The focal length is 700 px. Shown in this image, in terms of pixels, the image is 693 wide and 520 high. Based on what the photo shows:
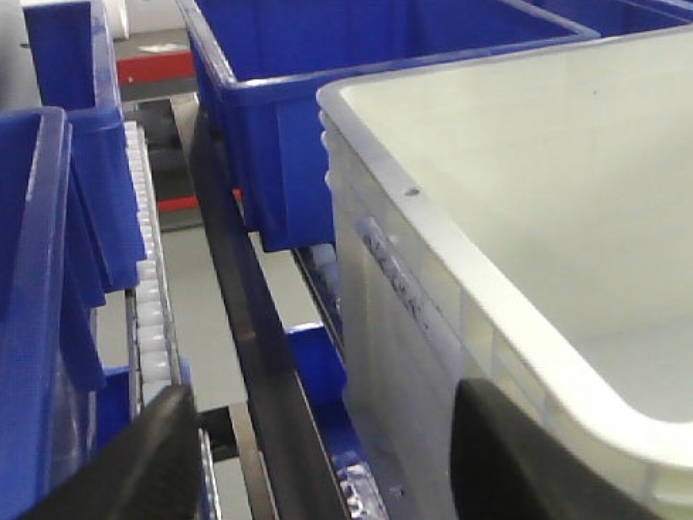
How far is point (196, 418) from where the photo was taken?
0.377 ft

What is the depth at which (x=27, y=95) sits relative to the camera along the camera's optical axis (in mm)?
706

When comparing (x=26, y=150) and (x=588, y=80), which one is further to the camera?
(x=26, y=150)

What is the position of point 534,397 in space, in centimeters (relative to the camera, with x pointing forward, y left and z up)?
(19.2, -5.1, -3.7)

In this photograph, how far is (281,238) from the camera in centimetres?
66.2

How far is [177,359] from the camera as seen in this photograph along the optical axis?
582mm

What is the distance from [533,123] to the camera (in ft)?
1.397

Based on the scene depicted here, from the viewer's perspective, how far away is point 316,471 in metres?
0.438

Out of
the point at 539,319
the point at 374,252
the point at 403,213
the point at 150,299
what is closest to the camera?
the point at 539,319

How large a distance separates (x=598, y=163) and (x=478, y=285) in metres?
0.270

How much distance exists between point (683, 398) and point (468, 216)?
0.610ft

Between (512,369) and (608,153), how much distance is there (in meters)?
0.292

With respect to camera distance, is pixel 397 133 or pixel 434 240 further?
pixel 397 133

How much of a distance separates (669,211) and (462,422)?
43.2cm

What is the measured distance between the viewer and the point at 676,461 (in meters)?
0.160

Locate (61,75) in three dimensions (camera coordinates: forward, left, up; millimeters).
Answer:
(986, 402, 261)

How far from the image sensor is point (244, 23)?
95.4cm

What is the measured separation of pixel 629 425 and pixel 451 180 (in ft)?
0.899

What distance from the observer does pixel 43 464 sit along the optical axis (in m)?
0.239

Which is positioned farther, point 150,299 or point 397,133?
point 150,299

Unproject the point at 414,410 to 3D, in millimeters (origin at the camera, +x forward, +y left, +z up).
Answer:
(354, -34, -75)

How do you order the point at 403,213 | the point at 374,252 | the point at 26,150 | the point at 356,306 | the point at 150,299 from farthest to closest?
the point at 150,299 → the point at 26,150 → the point at 356,306 → the point at 374,252 → the point at 403,213

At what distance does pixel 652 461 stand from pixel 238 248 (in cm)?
52.8
